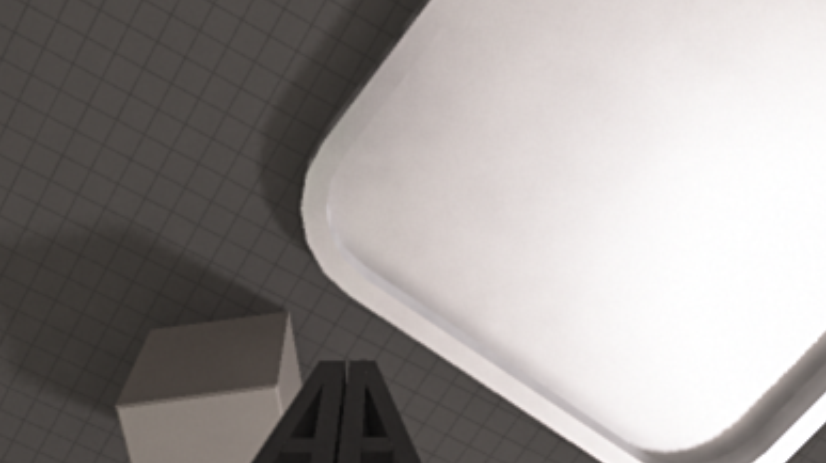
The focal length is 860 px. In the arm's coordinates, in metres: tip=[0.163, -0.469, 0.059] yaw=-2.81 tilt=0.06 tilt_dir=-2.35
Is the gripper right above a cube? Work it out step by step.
Cube: pixel (203, 412)
Where the gripper would land: (350, 172)
Offset right in the image ≈ -0.044 m
Offset up in the image ≈ -0.056 m
Image right, in the arm's axes = (cos(yaw), sin(yaw)) = (cos(-2.81), sin(-2.81)) = (-0.946, -0.326)
Image up, in the arm's axes = (-sin(yaw), cos(yaw)) = (0.326, -0.946)
Move = offset right × image right + offset up × image up = -0.044 × (-0.946, -0.326) + (-0.056) × (0.326, -0.946) = (0.023, 0.067) m
New position = tip + move = (0.163, -0.469) + (0.023, 0.067) = (0.186, -0.402) m
Length of the move = √(0.023² + 0.067²) = 0.071 m
Lined up (within 0.02 m)? 0.071 ≥ 0.02, so no
